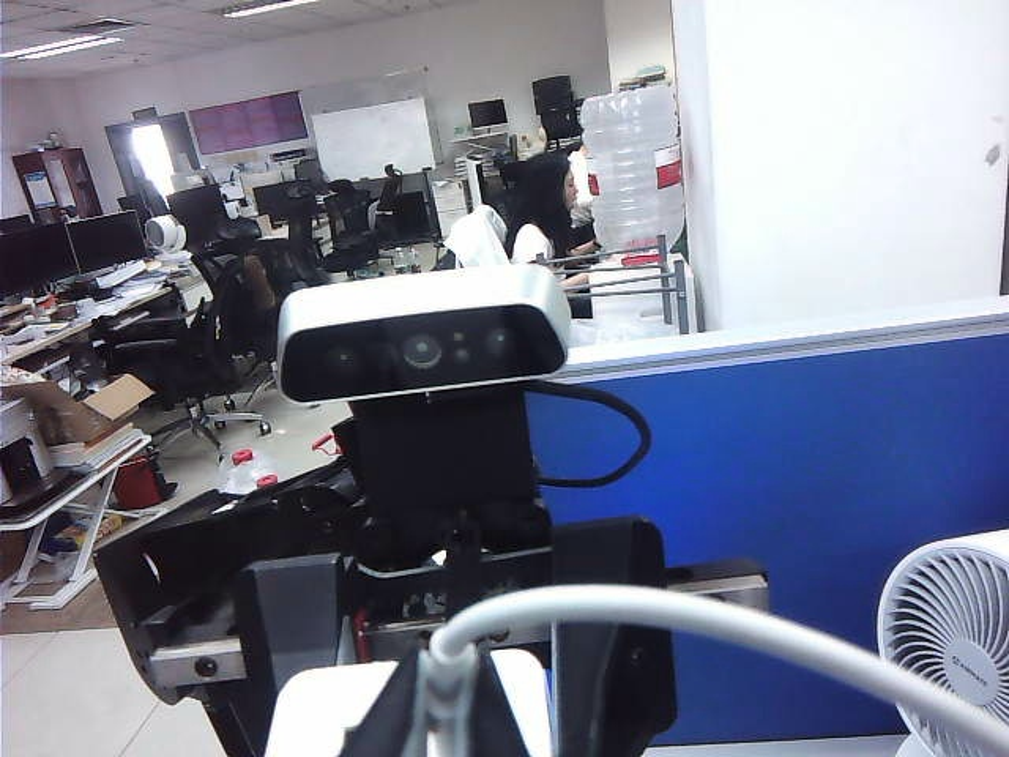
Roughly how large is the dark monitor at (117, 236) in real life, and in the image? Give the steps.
Actual size ≈ 36.4 cm
Endpoints: (74, 249), (141, 230)
Apparent size = √((141 − 74)² + (249 − 230)²) = 70 px
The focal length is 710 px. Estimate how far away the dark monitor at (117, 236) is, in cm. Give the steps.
Depth = focal length × actual size ÷ apparent size = 710 × 36.4 ÷ 70 = 369.2 cm
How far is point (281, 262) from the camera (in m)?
4.020
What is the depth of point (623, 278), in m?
1.871
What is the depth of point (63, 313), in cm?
344.1
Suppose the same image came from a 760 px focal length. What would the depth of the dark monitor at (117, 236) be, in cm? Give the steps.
Depth = focal length × actual size ÷ apparent size = 760 × 36.4 ÷ 70 = 395.2 cm
